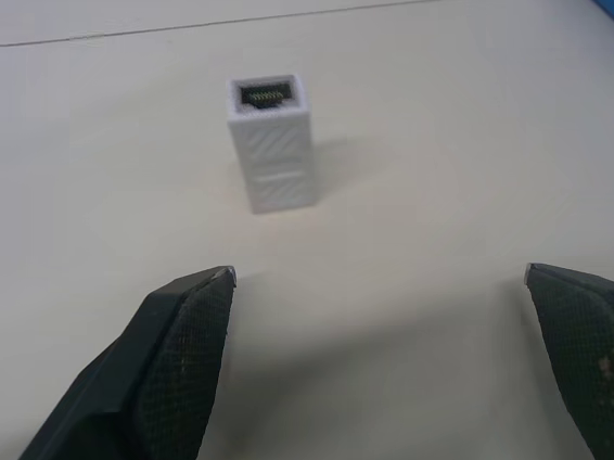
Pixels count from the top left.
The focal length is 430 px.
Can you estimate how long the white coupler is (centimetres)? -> 3.4 cm.
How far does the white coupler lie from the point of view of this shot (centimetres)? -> 10.0 cm.
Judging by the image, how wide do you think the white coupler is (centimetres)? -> 1.8 cm.
